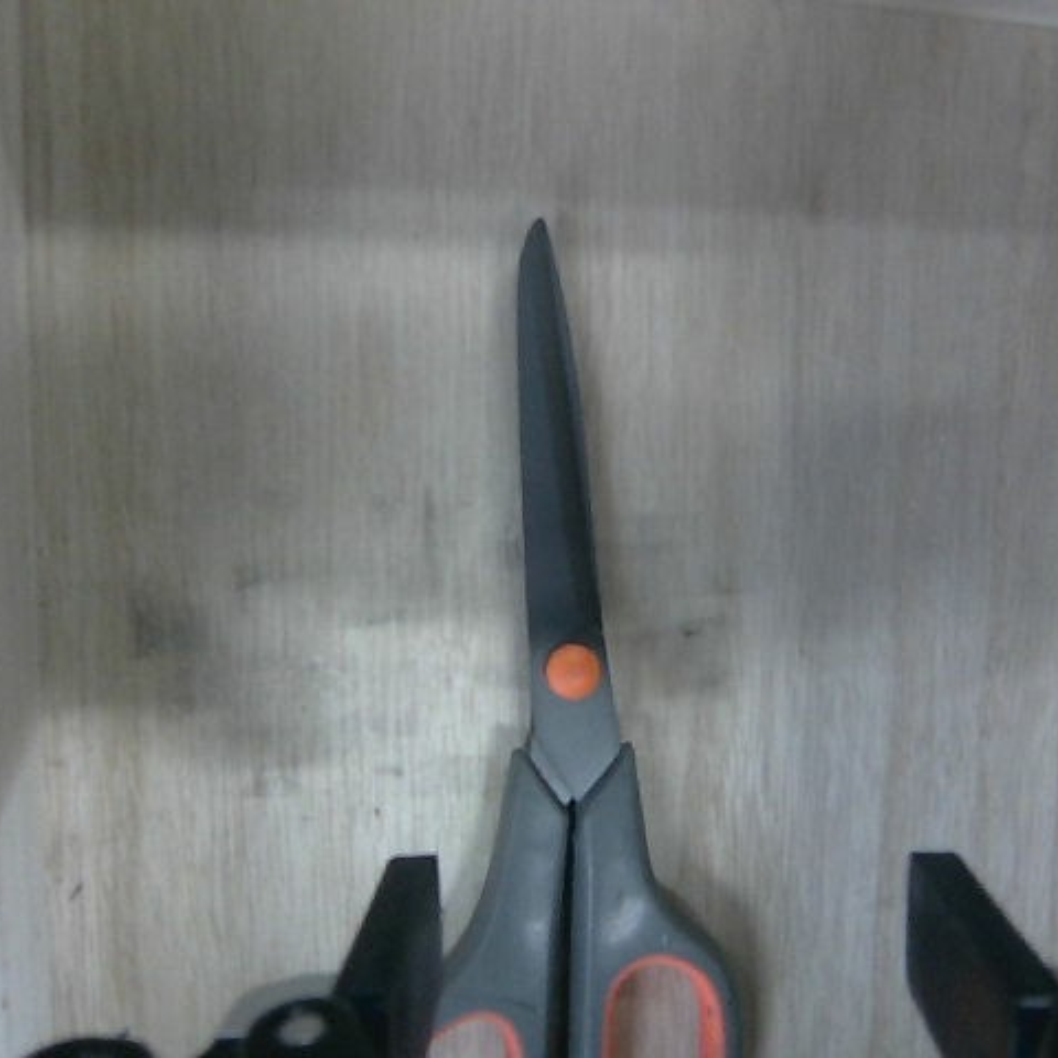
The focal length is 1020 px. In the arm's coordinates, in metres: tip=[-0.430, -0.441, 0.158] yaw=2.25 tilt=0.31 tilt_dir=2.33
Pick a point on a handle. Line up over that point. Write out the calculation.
Handle: pixel (624, 926)
Where the gripper would land: (607, 829)
Error right in the image ≈ 0.003 m
Error up in the image ≈ -0.019 m
Image right, in the arm's axes = (cos(yaw), sin(yaw)) = (cos(2.25), sin(2.25)) = (-0.628, 0.778)
Image up, in the arm's axes = (-sin(yaw), cos(yaw)) = (-0.778, -0.628)
Move = error right × image right + error up × image up = 0.003 × (-0.628, 0.778) + (-0.019) × (-0.778, -0.628) = (0.013, 0.014) m
Goal = tip + move = (-0.430, -0.441) + (0.013, 0.014) = (-0.417, -0.427) m
Distance to move = √(0.013² + 0.014²) = 0.019 m
Lined up to begin with (within 0.02 m)? 0.019 < 0.02, so yes
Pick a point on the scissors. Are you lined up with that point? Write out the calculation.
Scissors: pixel (571, 915)
Where the gripper would land: (607, 829)
Error right in the image ≈ -0.006 m
Error up in the image ≈ -0.017 m
Image right, in the arm's axes = (cos(yaw), sin(yaw)) = (cos(2.25), sin(2.25)) = (-0.628, 0.778)
Image up, in the arm's axes = (-sin(yaw), cos(yaw)) = (-0.778, -0.628)
Move = error right × image right + error up × image up = -0.006 × (-0.628, 0.778) + (-0.017) × (-0.778, -0.628) = (0.017, 0.006) m
Goal = tip + move = (-0.430, -0.441) + (0.017, 0.006) = (-0.413, -0.435) m
Distance to move = √(0.017² + 0.006²) = 0.018 m
Lined up (within 0.02 m)? 0.018 < 0.02, so yes
